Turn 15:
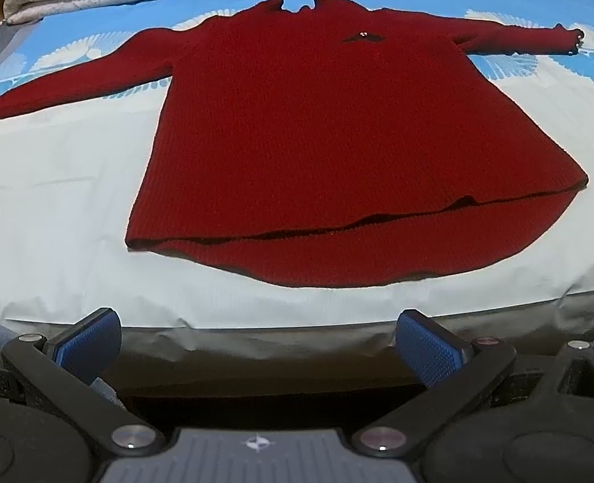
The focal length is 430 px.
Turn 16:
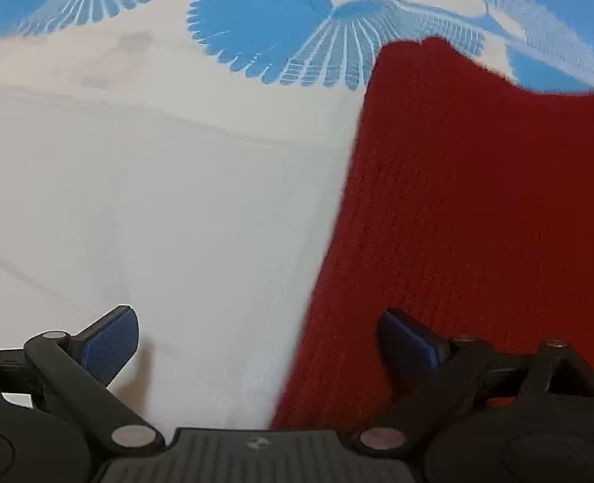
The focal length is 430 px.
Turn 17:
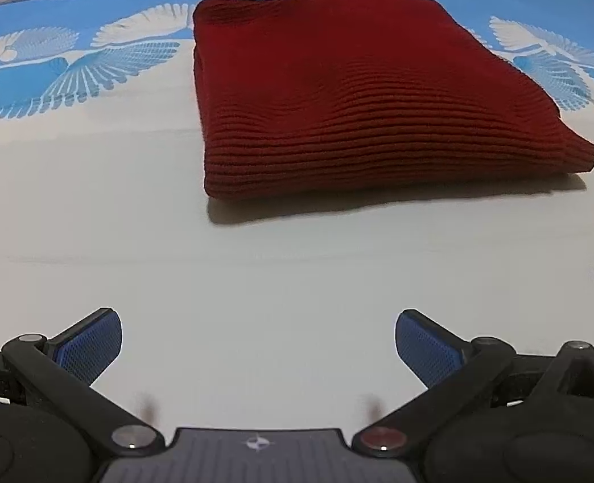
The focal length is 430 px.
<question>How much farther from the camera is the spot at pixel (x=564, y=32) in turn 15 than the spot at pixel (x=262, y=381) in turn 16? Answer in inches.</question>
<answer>19.3 inches</answer>
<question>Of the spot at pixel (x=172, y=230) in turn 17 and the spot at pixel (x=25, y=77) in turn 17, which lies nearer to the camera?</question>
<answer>The spot at pixel (x=172, y=230) in turn 17</answer>
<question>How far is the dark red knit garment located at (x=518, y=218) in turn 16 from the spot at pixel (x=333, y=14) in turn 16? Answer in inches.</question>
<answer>9.9 inches</answer>
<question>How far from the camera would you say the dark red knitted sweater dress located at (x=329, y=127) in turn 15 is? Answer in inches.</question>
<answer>19.1 inches</answer>
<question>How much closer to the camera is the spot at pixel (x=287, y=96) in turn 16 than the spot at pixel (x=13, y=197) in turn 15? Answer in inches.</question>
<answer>7.0 inches</answer>
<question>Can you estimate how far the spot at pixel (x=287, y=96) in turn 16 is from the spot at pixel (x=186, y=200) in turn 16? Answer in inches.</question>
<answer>4.1 inches</answer>
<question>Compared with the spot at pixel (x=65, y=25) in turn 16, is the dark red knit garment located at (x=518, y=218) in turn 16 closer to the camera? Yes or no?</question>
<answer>Yes</answer>
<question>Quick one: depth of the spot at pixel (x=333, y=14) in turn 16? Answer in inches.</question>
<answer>13.3 inches</answer>
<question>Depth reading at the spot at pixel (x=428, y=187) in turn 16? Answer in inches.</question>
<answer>7.6 inches</answer>
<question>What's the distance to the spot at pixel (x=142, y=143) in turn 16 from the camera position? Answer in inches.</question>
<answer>10.0 inches</answer>
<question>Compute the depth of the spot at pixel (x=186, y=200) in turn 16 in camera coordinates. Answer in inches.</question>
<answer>9.2 inches</answer>
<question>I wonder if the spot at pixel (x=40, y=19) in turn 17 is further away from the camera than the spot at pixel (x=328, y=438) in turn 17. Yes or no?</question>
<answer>Yes</answer>
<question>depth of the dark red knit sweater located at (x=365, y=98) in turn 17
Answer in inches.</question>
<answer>10.9 inches</answer>
